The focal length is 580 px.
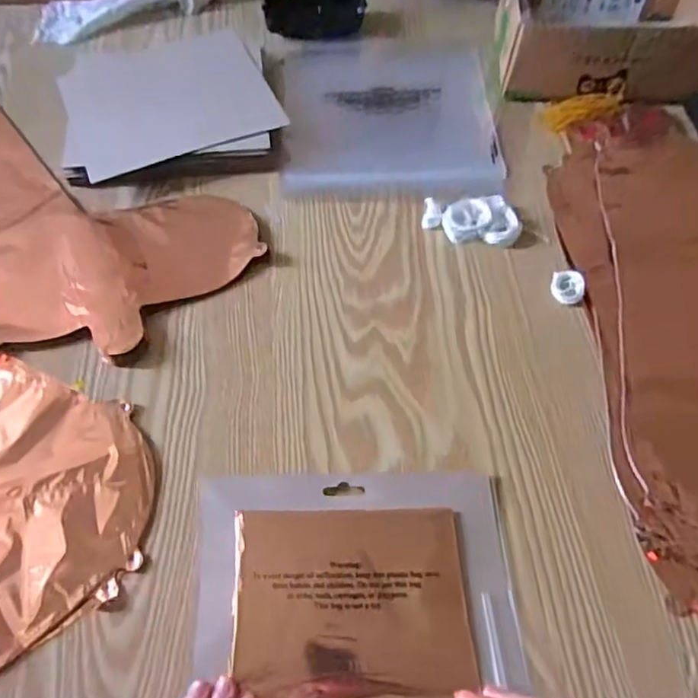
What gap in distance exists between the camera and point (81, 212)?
52.4 cm

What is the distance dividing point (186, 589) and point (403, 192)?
0.392 m

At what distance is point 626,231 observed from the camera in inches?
20.62

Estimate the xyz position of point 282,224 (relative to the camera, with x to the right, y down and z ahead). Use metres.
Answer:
(-0.061, -0.108, 0.524)

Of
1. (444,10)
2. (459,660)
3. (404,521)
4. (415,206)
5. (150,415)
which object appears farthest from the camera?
(444,10)

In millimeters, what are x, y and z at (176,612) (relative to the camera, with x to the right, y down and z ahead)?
(-108, 166, 339)

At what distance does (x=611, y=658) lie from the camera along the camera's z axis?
346mm

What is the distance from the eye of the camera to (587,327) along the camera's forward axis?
475mm

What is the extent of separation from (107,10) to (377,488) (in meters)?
0.646

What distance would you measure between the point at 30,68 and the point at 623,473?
0.714m

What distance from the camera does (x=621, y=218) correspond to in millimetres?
533

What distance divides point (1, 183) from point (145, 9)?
0.305 m

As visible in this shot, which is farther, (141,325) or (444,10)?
(444,10)

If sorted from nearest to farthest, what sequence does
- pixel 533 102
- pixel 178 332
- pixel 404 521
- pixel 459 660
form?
pixel 459 660 → pixel 404 521 → pixel 178 332 → pixel 533 102

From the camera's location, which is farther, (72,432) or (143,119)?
(143,119)

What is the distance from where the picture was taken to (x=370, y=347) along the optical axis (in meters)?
0.459

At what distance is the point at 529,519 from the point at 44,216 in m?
0.481

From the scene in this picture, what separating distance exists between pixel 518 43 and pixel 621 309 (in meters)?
0.282

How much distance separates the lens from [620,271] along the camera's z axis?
50.4 centimetres

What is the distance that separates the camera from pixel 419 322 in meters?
0.473

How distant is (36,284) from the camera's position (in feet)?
1.497

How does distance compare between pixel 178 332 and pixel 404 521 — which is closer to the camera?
pixel 404 521

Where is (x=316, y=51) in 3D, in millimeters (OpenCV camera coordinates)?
(-40, -320, 663)
